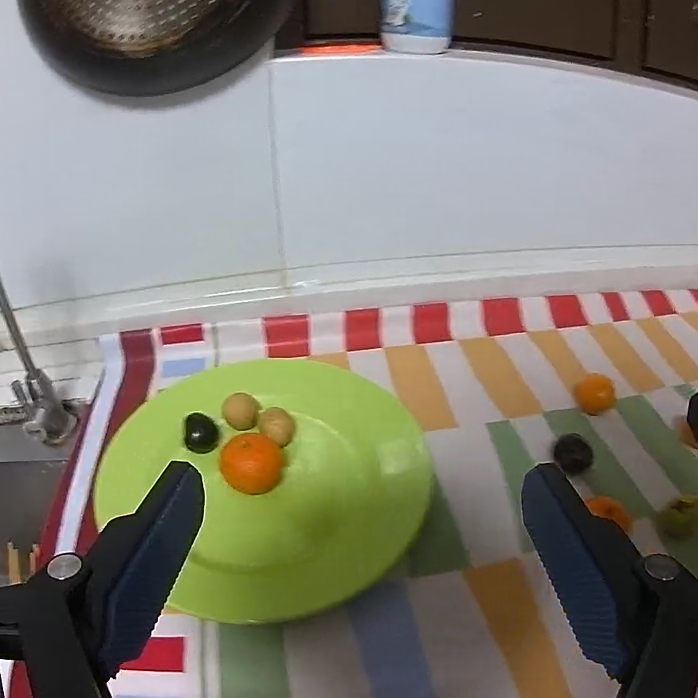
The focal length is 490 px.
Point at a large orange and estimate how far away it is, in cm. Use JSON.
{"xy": [250, 460], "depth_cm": 28.6}
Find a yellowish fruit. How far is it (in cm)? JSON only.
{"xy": [277, 425], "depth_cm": 32.3}
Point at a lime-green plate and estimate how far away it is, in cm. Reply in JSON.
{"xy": [281, 554], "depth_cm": 25.9}
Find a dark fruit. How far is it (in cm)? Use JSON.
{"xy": [201, 436], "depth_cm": 31.5}
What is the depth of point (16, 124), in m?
0.299
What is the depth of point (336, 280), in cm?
44.5
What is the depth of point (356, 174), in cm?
39.3
